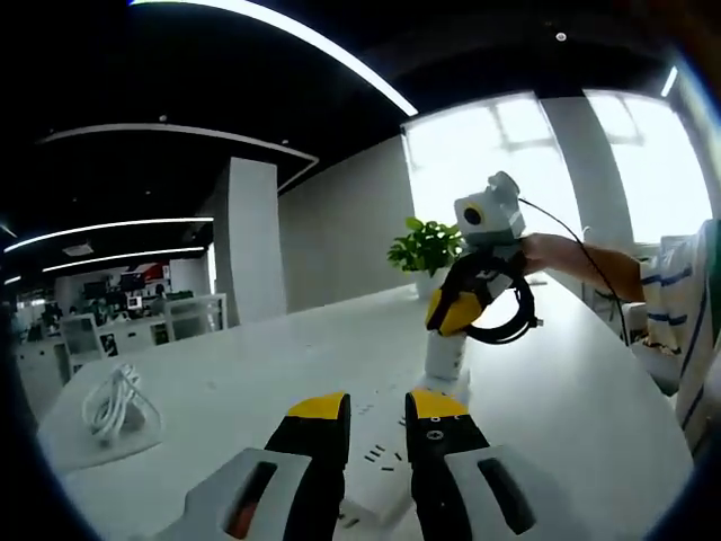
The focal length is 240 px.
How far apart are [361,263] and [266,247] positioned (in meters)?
1.316

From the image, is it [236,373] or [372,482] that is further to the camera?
[236,373]

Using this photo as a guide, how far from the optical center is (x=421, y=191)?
2.419 m

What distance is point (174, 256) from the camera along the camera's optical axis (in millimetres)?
3964

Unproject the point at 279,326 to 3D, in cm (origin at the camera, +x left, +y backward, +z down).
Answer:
(31.6, -77.0, 14.5)

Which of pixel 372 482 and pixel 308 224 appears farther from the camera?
pixel 308 224

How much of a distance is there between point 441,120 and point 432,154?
462 millimetres

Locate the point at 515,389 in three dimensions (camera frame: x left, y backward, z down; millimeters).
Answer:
(-164, -218, 120)

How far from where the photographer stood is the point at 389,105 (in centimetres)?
216.6

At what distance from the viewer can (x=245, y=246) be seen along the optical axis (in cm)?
270.9

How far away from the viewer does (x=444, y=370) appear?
245mm

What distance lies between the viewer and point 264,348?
1.685 feet

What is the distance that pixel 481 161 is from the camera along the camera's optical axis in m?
1.979

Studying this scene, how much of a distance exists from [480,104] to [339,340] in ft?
8.903

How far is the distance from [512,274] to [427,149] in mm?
2600

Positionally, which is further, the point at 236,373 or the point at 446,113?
the point at 446,113

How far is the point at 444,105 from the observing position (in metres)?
2.003

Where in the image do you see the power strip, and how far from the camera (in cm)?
(380,471), 12.7 cm
